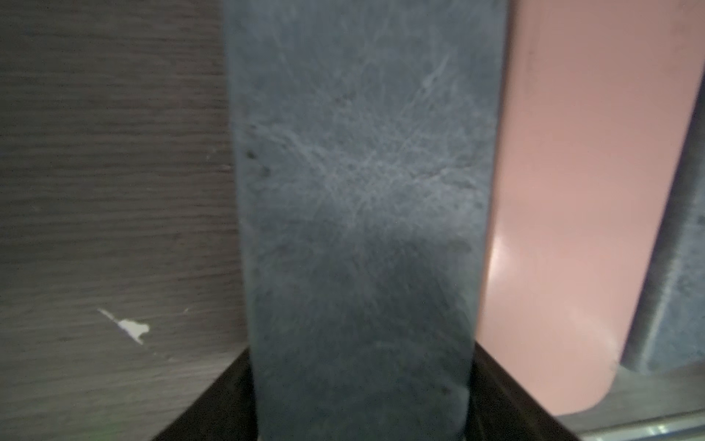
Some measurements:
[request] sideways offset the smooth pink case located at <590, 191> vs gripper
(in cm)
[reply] right: 7.7 centimetres
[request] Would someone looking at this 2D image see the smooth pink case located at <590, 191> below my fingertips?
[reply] no
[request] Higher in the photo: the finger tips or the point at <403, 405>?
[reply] the finger tips
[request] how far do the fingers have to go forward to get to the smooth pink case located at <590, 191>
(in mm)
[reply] around 13 millimetres
